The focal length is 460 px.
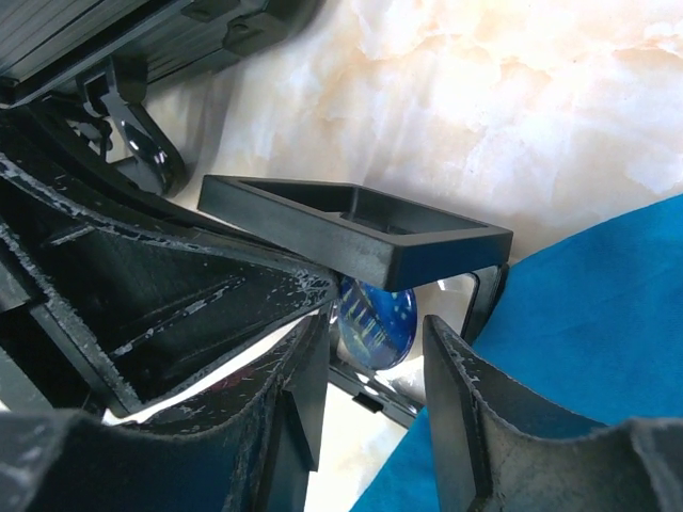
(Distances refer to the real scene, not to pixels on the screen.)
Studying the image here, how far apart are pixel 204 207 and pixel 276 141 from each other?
0.317 feet

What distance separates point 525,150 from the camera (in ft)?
0.477

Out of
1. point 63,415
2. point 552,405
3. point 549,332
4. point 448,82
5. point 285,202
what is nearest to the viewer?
point 63,415

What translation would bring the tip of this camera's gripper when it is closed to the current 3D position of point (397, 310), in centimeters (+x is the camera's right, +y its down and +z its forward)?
(0.9, -0.3, 0.9)

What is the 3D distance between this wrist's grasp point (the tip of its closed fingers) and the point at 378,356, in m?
0.022

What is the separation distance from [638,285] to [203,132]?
8.62 inches

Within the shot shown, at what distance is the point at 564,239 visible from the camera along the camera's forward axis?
0.454 feet

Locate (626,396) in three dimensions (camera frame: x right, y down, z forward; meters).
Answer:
(0.082, 0.041, 0.125)

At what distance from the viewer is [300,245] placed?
0.111 m

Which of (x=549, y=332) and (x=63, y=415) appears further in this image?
(x=549, y=332)

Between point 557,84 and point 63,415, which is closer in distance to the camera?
point 63,415

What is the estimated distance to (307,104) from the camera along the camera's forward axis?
20.6cm

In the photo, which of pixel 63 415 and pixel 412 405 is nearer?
pixel 63 415

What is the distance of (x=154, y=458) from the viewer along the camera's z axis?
4.4 cm

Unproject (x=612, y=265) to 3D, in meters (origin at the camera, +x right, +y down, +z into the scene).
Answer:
(0.077, 0.003, 0.124)

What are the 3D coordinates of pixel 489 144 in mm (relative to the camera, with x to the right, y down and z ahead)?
(50, -38, 153)

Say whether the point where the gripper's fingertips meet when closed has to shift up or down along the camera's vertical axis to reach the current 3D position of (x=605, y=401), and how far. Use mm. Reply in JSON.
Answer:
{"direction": "down", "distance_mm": 22}

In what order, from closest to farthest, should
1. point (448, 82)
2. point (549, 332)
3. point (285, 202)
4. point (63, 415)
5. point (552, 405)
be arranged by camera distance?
point (63, 415) < point (552, 405) < point (285, 202) < point (549, 332) < point (448, 82)

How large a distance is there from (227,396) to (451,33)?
0.467ft

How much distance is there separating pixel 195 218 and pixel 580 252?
0.131m

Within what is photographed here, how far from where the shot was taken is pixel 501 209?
5.95 inches

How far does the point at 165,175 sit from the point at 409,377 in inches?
6.46

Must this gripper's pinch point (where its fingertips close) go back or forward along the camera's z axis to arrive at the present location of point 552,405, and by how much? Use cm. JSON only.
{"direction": "back", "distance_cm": 7.4}

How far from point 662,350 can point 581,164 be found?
5.8 centimetres

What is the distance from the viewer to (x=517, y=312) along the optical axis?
0.142m

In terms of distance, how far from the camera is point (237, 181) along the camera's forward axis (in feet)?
0.420

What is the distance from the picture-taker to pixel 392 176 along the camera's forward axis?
0.179 meters
